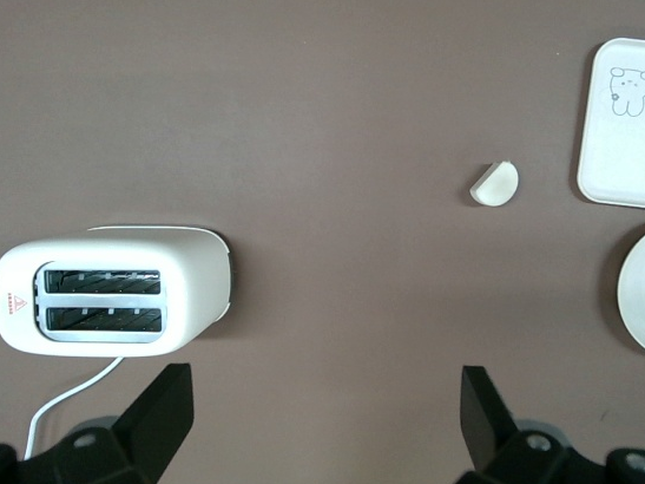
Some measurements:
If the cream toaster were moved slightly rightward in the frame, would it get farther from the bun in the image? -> no
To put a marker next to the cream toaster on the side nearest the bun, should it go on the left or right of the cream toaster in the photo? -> right
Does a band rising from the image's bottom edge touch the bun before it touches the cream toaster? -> no
